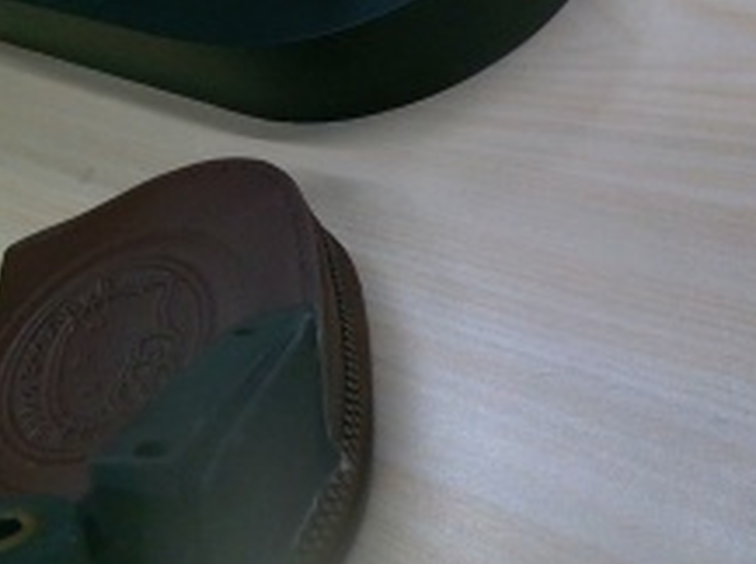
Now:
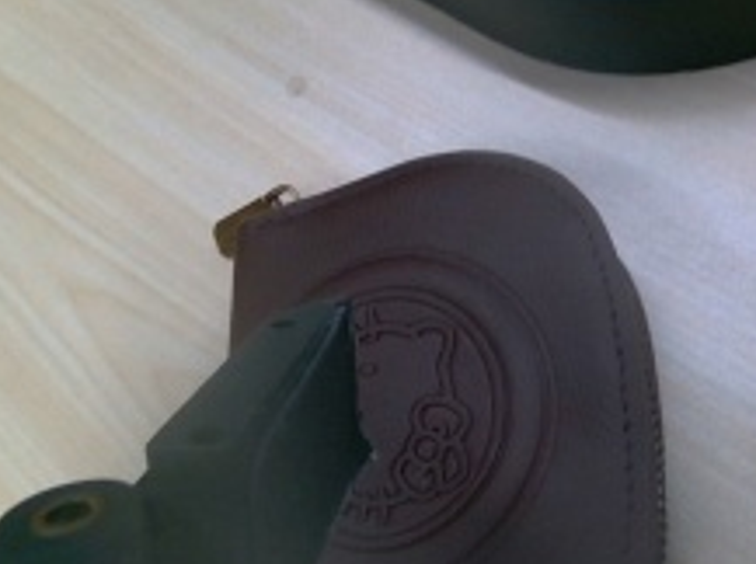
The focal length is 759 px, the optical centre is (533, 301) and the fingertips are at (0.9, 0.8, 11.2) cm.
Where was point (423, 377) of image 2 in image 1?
[144, 319]
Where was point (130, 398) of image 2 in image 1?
out of view
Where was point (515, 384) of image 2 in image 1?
[219, 313]
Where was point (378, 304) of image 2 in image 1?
[114, 275]
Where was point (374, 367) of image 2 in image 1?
[104, 320]
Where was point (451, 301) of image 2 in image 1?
[175, 260]
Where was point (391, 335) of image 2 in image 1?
[122, 295]
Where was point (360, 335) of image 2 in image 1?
[96, 303]
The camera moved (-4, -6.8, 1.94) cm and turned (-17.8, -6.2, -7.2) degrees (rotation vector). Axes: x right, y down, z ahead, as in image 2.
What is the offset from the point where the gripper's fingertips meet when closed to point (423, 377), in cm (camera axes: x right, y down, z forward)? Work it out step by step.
In image 1: (144, 319)
Lens distortion: small
With the camera's turn undone = (144, 319) rotated by (17.8, 6.2, 7.2) degrees = (242, 37)
Parallax in y = 37 - 377 = -340 px
Pixels from centre = 37 - 301 = -264 px
Depth = (focal length · move down - pixels from centre · move ahead) / parallax = (759 · (-6.8) - (-264) · 1.94) / (-340) = (-5161.2 - (-512.16)) / (-340) = -4649.04 / (-340) = 13.7 cm
Right of the camera = (x - centre x) · depth / focal length = (423 - 533) · 13.7 / 759 = -2.0 cm
Down from the camera = (y - centre y) · depth / focal length = (377 - 301) · 13.7 / 759 = 1.4 cm
Offset = (right, down, depth) - fingertips = (-2.0, 1.4, 13.7) - (0.9, 0.8, 11.2) = (-2.9, 0.6, 2.5) cm
Between the fingers? no
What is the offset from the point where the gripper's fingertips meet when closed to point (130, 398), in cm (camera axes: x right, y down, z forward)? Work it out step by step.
In image 1: out of view, so can't triangulate
Depth by eye ≈ 18.9 cm
Right of the camera = (x - centre x) · depth / focal length = (130 - 533) · 18.9 / 759 = -10.0 cm
Down from the camera = (y - centre y) · depth / focal length = (398 - 301) · 18.9 / 759 = 2.4 cm
Offset = (right, down, depth) - fingertips = (-10.0, 2.4, 18.9) - (0.9, 0.8, 11.2) = (-10.9, 1.6, 7.7) cm
Between the fingers? no
